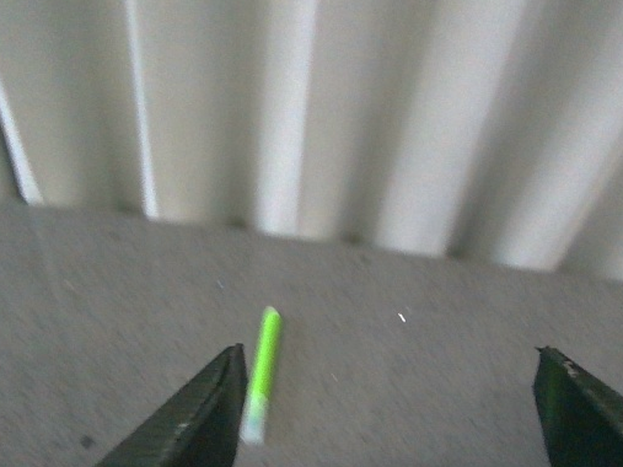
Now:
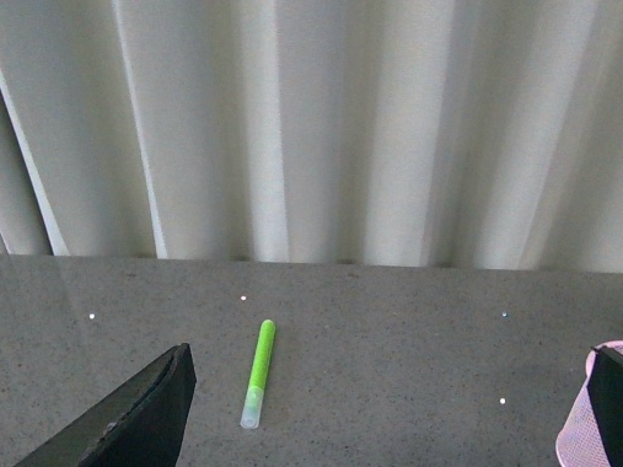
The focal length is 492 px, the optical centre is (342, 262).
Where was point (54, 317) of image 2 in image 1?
[25, 282]
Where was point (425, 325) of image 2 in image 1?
[442, 327]
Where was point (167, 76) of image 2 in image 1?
[177, 8]
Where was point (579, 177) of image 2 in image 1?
[622, 179]
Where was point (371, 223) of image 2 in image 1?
[391, 204]
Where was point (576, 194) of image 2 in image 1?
[615, 197]
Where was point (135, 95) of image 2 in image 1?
[136, 27]
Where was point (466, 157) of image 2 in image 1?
[505, 143]
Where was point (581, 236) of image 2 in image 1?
[609, 241]
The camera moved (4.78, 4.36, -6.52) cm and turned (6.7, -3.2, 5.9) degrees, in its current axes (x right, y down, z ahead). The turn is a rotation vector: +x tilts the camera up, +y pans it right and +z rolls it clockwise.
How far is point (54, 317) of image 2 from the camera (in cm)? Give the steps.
Same point in image 1: (25, 282)
Lens distortion: small
With the camera's turn undone = (25, 282) rotated by (-6.7, 3.2, -5.9) degrees = (65, 369)
Disparity in y = 369 - 317 = 52 px
Pixels from centre = 369 - 262 = 107 px
Depth = (focal length × move down - pixels from centre × move ahead) / disparity = (492 × 4.36 - 107 × (-6.52)) / 52 = (2145.12 - (-697.64)) / 52 = 2842.76 / 52 = 54.7 cm
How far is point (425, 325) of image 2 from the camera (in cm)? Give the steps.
Same point in image 1: (442, 327)
Lens distortion: small
With the camera's turn undone = (442, 327) rotated by (-6.7, 3.2, -5.9) degrees = (483, 375)
Disparity in x = 483 - 425 = 58 px
Pixels from centre = 483 - 342 = 141 px
Depth = (focal length × move right - pixels from centre × move ahead) / disparity = (492 × 4.78 - 141 × (-6.52)) / 58 = (2351.76 - (-919.32)) / 58 = 3271.08 / 58 = 56.4 cm
